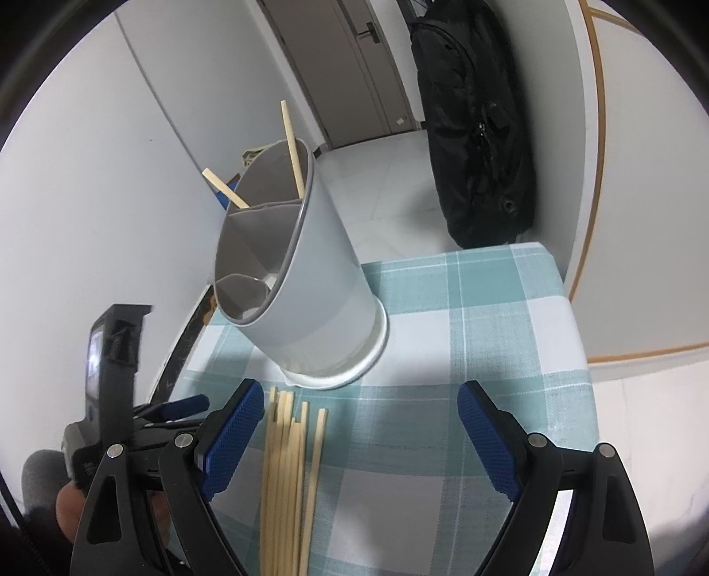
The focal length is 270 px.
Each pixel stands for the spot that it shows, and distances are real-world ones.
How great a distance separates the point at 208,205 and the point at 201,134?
42.5 centimetres

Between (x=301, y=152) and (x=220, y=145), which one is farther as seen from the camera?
(x=220, y=145)

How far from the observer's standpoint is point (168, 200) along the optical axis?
0.94 metres

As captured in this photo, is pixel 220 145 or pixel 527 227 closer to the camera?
pixel 527 227

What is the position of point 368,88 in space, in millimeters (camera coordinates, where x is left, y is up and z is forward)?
(-53, 1831, 1748)

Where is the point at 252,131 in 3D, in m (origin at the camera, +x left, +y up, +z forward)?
(0.729, 1.167, 1.434)

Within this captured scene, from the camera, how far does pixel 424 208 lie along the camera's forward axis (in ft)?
3.69

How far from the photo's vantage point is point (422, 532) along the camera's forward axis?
0.13 m

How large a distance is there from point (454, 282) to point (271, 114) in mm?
2099

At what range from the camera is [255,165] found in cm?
18.9

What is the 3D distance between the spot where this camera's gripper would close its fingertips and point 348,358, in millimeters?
84

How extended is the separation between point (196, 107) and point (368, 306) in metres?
1.61

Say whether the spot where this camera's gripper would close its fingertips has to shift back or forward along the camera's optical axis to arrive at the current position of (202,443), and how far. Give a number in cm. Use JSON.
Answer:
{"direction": "back", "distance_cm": 6.3}

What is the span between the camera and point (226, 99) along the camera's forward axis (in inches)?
45.88

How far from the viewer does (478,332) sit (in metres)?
0.22

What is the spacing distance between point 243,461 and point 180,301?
1.09 meters

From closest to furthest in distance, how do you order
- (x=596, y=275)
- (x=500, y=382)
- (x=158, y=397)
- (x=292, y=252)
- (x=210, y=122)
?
1. (x=292, y=252)
2. (x=500, y=382)
3. (x=596, y=275)
4. (x=158, y=397)
5. (x=210, y=122)

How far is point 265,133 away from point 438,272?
6.268 feet

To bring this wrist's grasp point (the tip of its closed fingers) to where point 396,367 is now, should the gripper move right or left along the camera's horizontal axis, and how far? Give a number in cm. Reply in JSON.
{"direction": "right", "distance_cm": 2.7}

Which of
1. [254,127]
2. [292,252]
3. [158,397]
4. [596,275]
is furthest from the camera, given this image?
[254,127]

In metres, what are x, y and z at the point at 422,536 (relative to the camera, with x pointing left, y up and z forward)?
(-0.039, -0.151, 0.129)

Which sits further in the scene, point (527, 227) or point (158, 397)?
point (158, 397)

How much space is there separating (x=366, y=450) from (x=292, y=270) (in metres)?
0.14

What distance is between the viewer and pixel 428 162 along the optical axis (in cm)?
144.3

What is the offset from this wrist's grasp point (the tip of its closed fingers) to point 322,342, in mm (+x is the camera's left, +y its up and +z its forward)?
(29, 12, 59)

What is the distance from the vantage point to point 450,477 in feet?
0.50

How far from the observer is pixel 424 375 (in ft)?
0.69
